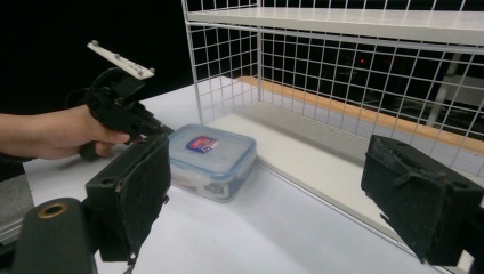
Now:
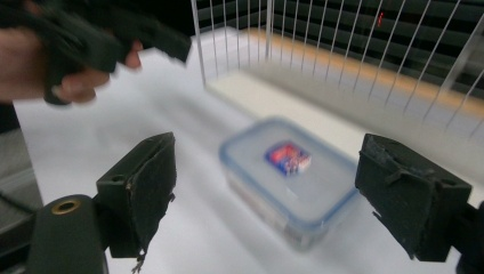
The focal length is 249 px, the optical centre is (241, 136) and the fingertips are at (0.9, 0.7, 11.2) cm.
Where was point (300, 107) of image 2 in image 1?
[293, 147]
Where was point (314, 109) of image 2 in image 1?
[306, 147]
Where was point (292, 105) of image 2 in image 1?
[285, 145]
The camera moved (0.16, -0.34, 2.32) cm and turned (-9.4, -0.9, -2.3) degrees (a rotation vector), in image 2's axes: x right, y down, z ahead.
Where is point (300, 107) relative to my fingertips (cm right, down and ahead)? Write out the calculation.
Same point in image 1: (293, 147)
Lens distortion: small
Without the rotation = (293, 147) rotated by (9.4, 0.9, 2.3) degrees = (298, 108)
Disparity in x = 298 - 300 = -2 px, too small to triangulate
Depth by eye ≈ 36.1 cm
Right of the camera = (x - centre x) × depth / focal length = (300 - 241) × 36.1 / 249 = 8.6 cm
Down from the camera = (y - centre y) × depth / focal length = (107 - 136) × 36.1 / 249 = -4.2 cm
From the fingertips = (right, down, depth) - fingertips = (8.6, -4.2, 36.1) - (0.9, 0.7, 11.2) = (7.7, -4.9, 24.9) cm
Between the fingers? no
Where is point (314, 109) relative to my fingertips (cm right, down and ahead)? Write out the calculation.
Same point in image 1: (306, 147)
Lens distortion: small
Without the rotation = (306, 147) rotated by (9.4, 0.9, 2.3) degrees = (311, 109)
Disparity in x = 311 - 314 = -3 px, too small to triangulate
Depth by eye ≈ 35.6 cm
Right of the camera ≈ 10.5 cm
Down from the camera ≈ -4.0 cm
From the fingertips = (right, down, depth) - fingertips = (10.5, -4.0, 35.6) - (0.9, 0.7, 11.2) = (9.6, -4.7, 24.4) cm
Between the fingers? no
